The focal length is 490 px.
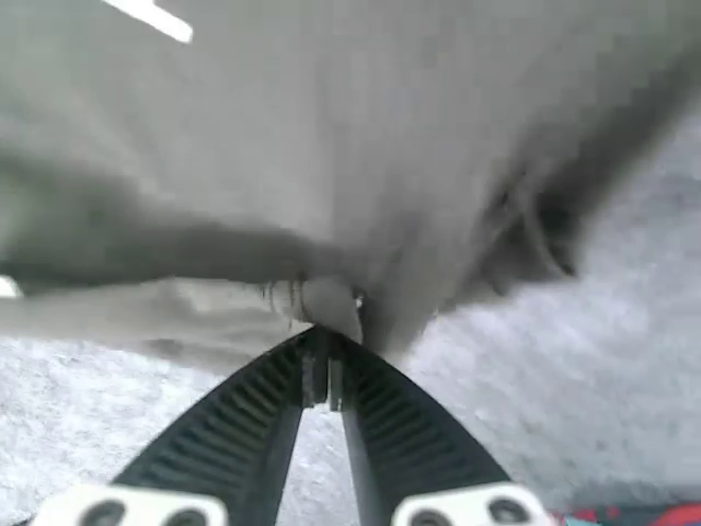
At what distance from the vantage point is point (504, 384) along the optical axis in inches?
6.58

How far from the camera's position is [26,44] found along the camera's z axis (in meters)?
0.112

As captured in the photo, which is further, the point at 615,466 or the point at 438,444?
the point at 615,466

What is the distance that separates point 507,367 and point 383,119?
3.67 inches

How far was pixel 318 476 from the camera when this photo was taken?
8.23 inches

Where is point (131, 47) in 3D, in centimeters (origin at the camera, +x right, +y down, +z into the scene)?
(-5.1, -4.8, 11.0)

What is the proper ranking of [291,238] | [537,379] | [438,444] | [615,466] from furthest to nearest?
[615,466], [537,379], [291,238], [438,444]

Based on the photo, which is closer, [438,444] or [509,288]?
[438,444]

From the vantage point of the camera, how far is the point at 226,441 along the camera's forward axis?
9.1 centimetres

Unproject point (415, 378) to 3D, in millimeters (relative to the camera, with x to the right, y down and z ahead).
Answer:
(19, 40, 170)

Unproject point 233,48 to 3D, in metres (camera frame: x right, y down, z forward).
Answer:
(-0.028, -0.046, 0.107)

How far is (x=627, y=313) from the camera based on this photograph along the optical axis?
0.143 metres

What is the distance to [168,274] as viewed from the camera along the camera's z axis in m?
0.147

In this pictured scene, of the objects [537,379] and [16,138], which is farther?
[537,379]

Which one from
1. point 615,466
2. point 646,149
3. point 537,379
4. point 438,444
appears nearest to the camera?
point 438,444

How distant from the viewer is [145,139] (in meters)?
0.123

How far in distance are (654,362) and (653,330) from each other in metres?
0.014

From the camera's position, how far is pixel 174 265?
14.5cm

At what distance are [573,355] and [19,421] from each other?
8.62 inches

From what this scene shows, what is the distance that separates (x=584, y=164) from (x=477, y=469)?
0.243ft

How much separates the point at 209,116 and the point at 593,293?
0.368ft

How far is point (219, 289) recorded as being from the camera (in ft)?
0.477

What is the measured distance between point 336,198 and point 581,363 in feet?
0.311
